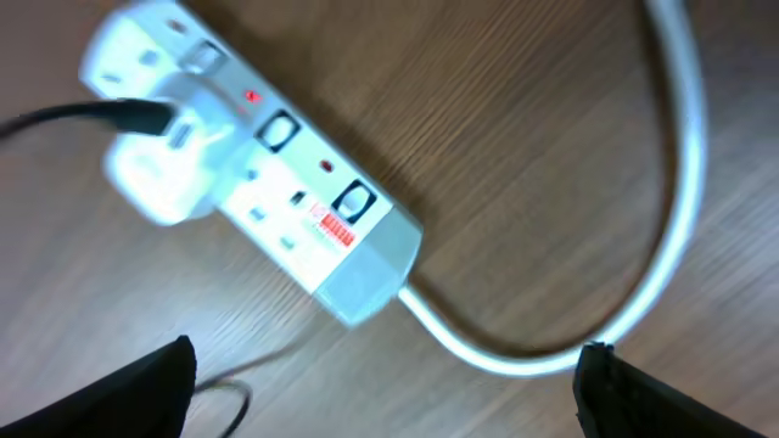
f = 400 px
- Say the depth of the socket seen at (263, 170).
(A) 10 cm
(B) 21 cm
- B
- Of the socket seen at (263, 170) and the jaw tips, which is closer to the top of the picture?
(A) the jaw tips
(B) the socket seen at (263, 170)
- B
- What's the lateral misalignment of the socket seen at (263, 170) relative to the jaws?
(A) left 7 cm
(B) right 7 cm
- A
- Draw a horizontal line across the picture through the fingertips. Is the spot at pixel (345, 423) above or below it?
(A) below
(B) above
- A
